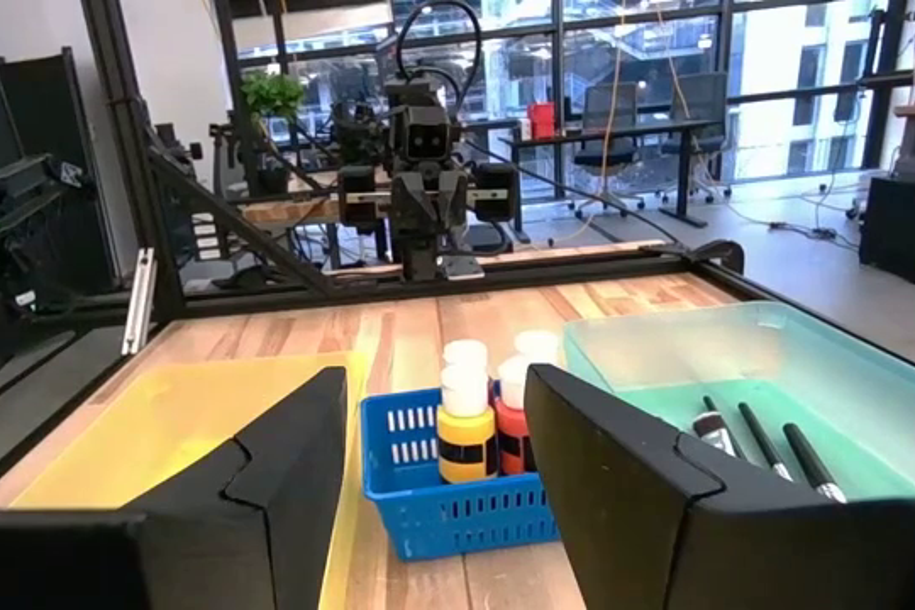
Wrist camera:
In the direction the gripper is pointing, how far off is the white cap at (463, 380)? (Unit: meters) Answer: 0.182
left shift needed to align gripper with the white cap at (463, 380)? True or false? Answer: false
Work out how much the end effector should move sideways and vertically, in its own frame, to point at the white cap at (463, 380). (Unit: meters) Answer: right: 0.028 / down: 0.095
